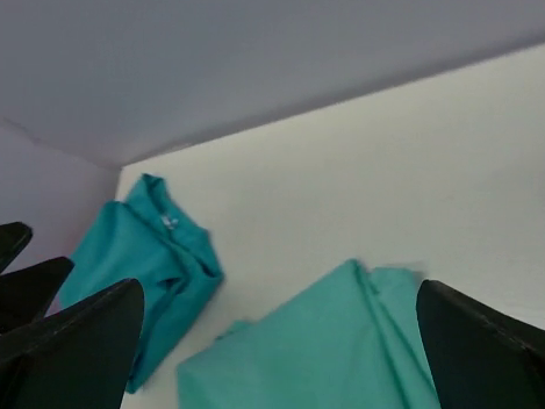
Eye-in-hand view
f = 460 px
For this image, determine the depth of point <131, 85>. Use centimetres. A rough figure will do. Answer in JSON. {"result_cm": 52}
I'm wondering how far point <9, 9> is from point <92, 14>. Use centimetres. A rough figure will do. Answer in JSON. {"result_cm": 8}
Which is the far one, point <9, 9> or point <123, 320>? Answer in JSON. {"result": "point <9, 9>"}
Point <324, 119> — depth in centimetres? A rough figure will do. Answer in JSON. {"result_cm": 47}
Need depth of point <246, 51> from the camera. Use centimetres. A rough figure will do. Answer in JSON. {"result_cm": 42}
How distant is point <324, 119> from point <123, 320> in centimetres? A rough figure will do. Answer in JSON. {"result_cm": 37}
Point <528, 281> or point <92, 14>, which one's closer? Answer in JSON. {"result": "point <528, 281>"}
